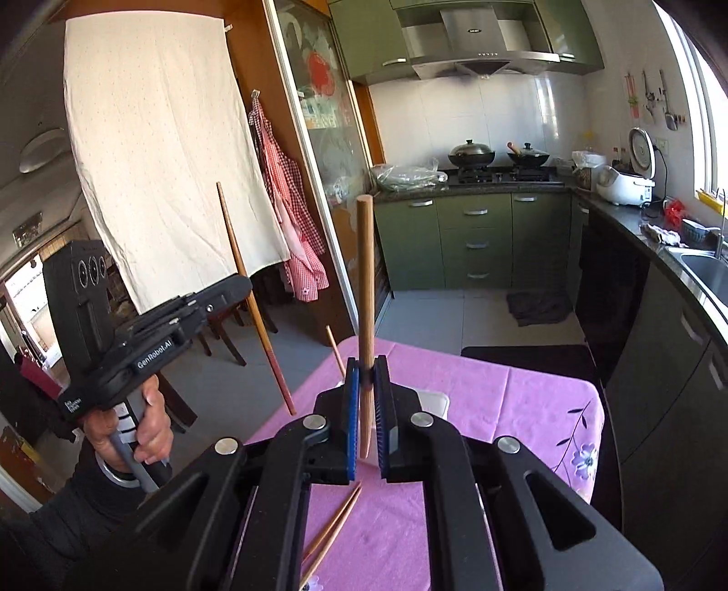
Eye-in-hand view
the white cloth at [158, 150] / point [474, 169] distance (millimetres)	1773
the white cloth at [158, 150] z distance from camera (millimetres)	709
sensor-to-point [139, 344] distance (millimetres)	122
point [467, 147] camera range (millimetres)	1472
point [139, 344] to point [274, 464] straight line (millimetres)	123
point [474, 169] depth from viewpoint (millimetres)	1617
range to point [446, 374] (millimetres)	522
